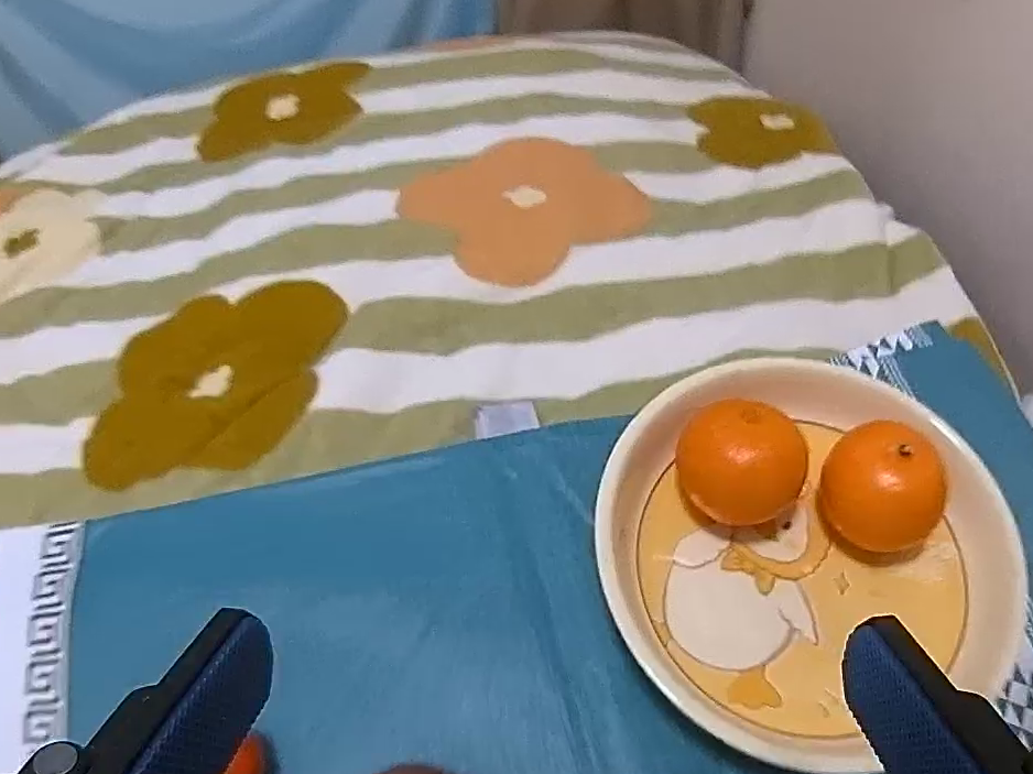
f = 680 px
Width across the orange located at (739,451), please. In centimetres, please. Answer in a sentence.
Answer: From the image, the width of the orange located at (739,451) is estimated at 5.6 cm.
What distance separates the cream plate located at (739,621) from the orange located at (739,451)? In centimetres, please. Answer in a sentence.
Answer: The distance of the cream plate located at (739,621) from the orange located at (739,451) is about 7.1 cm.
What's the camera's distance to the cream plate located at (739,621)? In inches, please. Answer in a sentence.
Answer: The cream plate located at (739,621) has a depth from the camera of 10.5 in.
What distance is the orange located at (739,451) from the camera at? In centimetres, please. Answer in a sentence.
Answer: The camera is separated from the orange located at (739,451) by 27.0 cm.
